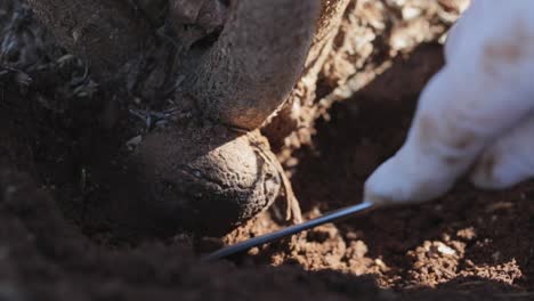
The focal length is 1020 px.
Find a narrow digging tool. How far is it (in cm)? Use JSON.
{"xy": [289, 232], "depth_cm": 35.0}
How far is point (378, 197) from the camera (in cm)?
32.3
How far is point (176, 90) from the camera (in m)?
0.358
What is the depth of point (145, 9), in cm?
35.5
